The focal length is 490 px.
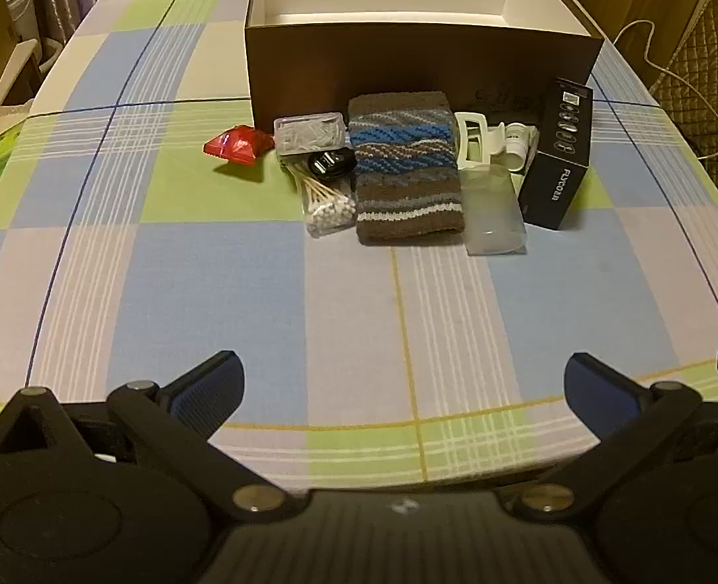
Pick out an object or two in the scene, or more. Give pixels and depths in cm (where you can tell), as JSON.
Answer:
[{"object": "clear plastic container", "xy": [495, 214]}, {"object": "red wrapper", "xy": [238, 145], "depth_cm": 40.5}, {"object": "open brown box", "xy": [419, 62], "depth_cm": 40.2}, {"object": "striped knitted cloth", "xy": [407, 168], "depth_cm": 39.5}, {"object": "clear packet", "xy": [311, 132]}, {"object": "table", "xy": [167, 281], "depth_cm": 36.6}]

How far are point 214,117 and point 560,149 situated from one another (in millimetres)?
337

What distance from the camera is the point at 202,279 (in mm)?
369

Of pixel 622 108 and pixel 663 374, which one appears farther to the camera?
pixel 622 108

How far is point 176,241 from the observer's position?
387 millimetres

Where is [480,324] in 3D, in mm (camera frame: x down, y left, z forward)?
(25, -89, 358)

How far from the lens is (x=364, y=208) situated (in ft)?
1.25

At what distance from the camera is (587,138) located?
0.36 metres

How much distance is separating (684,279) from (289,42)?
0.41 meters

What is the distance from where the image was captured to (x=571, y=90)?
1.307ft

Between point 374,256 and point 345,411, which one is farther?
point 374,256

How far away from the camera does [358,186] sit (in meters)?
0.39

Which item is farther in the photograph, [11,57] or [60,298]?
[11,57]

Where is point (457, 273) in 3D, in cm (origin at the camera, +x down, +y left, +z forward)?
(-1.4, -7.7, 38.2)

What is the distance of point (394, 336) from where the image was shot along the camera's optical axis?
0.35 meters

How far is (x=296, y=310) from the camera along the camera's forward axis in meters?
0.36

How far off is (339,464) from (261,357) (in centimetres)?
9.1

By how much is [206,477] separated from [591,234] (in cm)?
41.8
